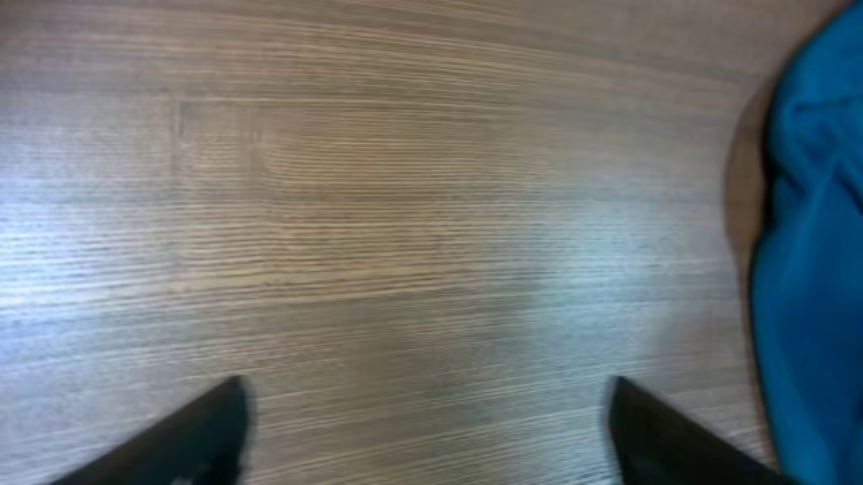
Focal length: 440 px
Estimate the straight-line distance from the gripper tips to the blue garment at (807, 270).
[A] 10 in
[B] 20 in
[C] 14 in
=> [C] 14 in
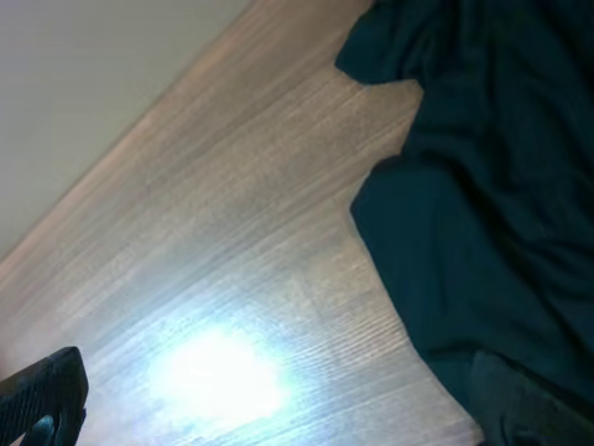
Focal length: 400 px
Estimate the straight-line distance from the gripper tips to the black garment at (520, 216).
[A] 4 in
[B] 2 in
[C] 9 in
=> [C] 9 in
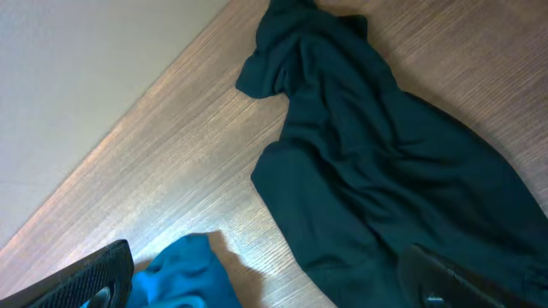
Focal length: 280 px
Estimate the straight-line distance from the gripper tips to the black garment at (379, 179).
[A] 4 in
[B] 9 in
[C] 2 in
=> [B] 9 in
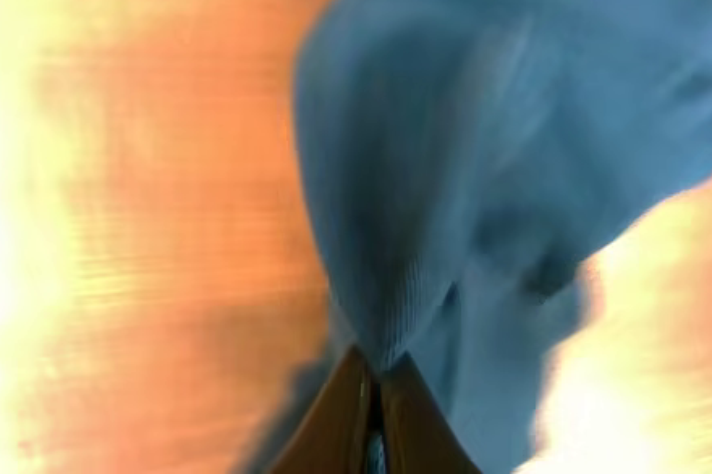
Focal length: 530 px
Estimate the straight-line distance from the gripper tips to the blue garment at (544, 75).
[A] 15 in
[B] 10 in
=> [B] 10 in
